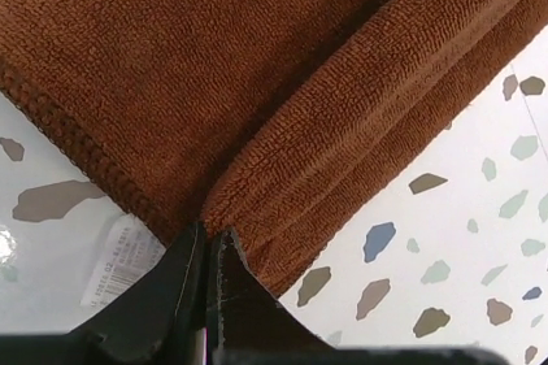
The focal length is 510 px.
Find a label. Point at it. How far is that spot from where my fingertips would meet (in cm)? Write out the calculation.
Where the fingertips would meet: pixel (208, 234), depth ≈ 14.8 cm
Label: pixel (118, 270), depth ≈ 17.1 cm
Forward = object depth − fingertip depth = 17.1 − 14.8 = 2.3 cm
Right of the fingertips ≈ -3.2 cm
Down from the fingertips ≈ 1.6 cm
Distance = √(forward² + right² + down²) = √(2.3² + (-3.2)² + 1.6²) = 4.3 cm
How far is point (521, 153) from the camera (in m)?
0.219
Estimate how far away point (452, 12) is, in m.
0.152
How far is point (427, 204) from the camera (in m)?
0.209
